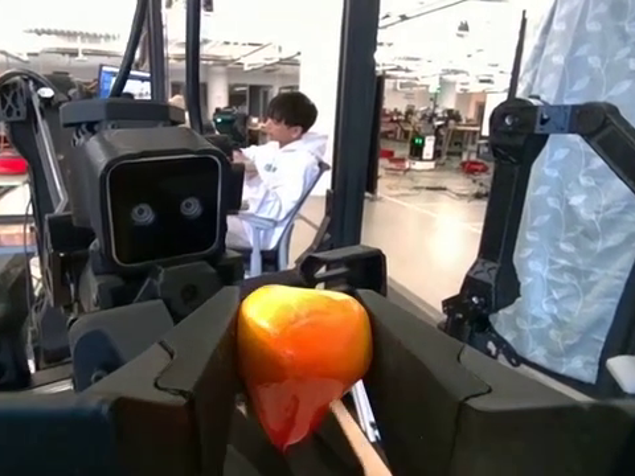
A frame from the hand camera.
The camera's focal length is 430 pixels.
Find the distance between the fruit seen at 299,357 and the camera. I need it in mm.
84 millimeters.
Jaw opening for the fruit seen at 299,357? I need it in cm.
2.8 centimeters.
